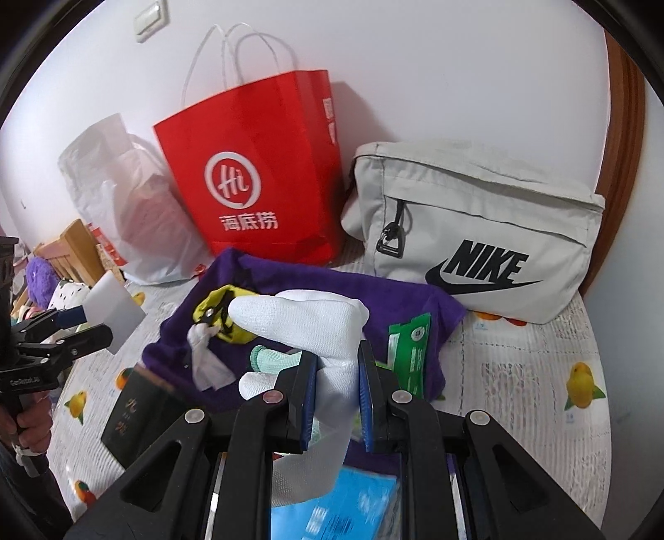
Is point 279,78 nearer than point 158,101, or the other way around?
point 279,78

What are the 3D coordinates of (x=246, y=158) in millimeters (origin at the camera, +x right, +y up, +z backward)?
(-109, 148, -268)

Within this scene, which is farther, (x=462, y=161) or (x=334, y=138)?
(x=334, y=138)

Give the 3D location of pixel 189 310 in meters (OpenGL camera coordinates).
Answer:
(-0.213, -0.041, -0.325)

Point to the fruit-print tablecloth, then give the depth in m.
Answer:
[539, 374], 0.217 m

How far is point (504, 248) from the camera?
8.97 inches

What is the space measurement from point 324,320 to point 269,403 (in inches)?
1.76

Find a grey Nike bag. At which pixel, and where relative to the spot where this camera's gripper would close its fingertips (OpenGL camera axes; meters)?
(477,241), offset (0.145, 0.080, -0.107)

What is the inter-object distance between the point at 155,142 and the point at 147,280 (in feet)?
0.931

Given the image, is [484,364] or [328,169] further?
[328,169]

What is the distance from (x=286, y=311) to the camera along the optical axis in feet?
0.366

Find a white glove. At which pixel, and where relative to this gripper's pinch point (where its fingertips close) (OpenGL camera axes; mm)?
[319, 327], offset (-9, 17, 23)

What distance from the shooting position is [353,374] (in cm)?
9.8

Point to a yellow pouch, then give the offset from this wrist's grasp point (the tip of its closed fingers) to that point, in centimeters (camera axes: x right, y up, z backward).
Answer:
(219, 307), offset (-16.5, 0.2, -20.0)

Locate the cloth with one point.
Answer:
(290,286)

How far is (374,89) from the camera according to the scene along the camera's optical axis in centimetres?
28.1

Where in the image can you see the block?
(113,317)

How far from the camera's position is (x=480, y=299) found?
0.871ft

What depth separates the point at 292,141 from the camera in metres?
0.248

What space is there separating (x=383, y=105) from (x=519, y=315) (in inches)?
13.31

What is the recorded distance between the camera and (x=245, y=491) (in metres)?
0.040

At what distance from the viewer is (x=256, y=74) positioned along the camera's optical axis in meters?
0.279

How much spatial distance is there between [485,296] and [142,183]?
0.530m
